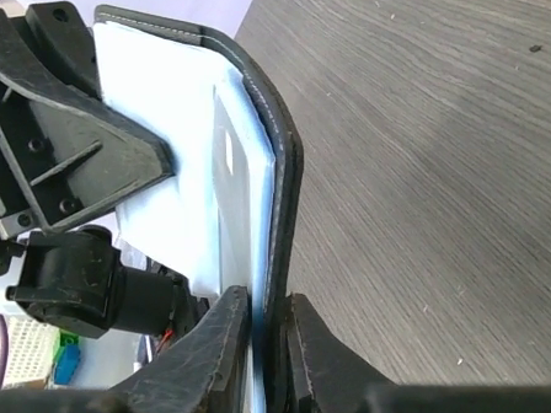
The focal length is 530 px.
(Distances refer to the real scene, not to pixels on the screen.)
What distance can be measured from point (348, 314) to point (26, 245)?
0.964 ft

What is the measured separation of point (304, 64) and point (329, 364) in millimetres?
406

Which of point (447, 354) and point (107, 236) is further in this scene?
point (107, 236)

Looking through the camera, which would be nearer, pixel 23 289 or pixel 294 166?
pixel 294 166

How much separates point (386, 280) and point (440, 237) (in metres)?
0.04

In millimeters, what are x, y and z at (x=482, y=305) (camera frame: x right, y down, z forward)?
(95, 45, 240)

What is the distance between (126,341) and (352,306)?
40.8 cm

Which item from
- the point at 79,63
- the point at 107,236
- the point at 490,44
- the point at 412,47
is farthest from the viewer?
the point at 107,236

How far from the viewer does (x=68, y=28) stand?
0.824 feet

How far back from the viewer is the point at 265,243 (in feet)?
0.37

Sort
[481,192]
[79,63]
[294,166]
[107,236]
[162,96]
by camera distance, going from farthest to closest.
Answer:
[107,236]
[481,192]
[79,63]
[162,96]
[294,166]

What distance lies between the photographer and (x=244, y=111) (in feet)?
0.43

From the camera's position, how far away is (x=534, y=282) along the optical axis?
0.22 metres

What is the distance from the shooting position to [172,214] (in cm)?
21.0

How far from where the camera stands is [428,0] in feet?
1.12

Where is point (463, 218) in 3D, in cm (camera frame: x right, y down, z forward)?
(9.4, 0.6, 26.5)

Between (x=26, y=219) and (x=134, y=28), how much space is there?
105mm

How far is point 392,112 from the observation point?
13.39 inches

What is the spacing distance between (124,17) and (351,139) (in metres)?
0.21

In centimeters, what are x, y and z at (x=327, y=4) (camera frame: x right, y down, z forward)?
(4.4, -17.0, 45.9)

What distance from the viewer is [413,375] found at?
0.26 metres

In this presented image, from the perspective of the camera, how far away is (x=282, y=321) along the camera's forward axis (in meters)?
0.11
